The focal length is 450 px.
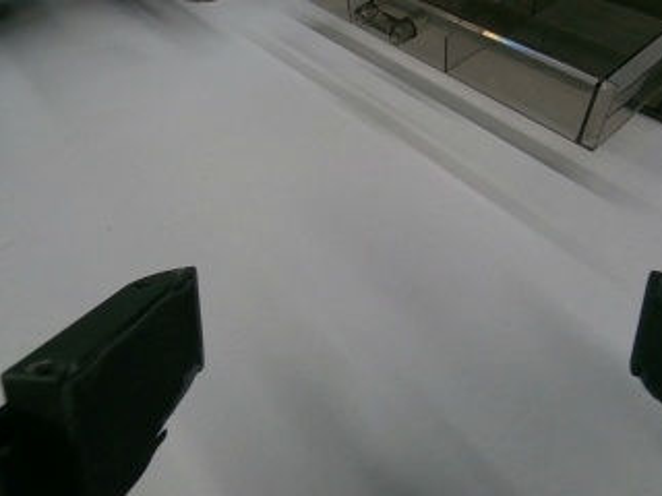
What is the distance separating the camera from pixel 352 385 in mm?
154

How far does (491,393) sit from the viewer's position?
0.145m

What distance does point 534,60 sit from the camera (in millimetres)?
171

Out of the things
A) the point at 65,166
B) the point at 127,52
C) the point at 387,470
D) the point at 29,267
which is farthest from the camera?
the point at 127,52

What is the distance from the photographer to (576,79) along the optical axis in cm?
16.1

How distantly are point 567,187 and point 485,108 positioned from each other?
0.067 metres

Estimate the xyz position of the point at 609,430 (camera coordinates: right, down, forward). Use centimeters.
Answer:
(8.7, 5.7, 13.2)

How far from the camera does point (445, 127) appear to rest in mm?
230

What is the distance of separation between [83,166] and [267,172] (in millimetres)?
100

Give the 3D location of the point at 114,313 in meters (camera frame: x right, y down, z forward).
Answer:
(-0.033, 0.010, 0.072)

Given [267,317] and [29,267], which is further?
[29,267]

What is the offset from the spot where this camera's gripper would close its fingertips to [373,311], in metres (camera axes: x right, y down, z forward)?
(-0.002, 0.017, 0.059)

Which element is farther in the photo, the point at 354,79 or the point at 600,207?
the point at 354,79

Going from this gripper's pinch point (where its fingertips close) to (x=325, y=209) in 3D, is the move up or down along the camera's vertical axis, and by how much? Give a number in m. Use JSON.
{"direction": "up", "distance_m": 0.024}

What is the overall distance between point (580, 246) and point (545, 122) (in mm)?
56

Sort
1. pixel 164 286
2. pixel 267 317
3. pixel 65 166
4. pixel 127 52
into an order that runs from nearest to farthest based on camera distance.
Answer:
1. pixel 164 286
2. pixel 267 317
3. pixel 65 166
4. pixel 127 52

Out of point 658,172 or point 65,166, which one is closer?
point 658,172

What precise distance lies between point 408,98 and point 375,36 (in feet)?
0.236

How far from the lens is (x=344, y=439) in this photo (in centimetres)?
14.3

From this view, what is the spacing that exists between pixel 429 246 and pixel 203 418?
0.106 meters

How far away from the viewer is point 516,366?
149 mm

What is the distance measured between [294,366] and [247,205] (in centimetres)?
8.4

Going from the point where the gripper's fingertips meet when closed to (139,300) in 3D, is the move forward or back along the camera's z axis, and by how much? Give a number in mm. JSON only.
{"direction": "back", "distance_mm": 35}

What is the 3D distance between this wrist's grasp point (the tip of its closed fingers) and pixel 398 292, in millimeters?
64

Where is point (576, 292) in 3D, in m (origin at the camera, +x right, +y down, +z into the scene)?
(0.093, 0.017, 0.163)

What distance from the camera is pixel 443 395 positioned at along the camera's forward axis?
0.147 metres

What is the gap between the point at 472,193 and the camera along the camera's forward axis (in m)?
0.199
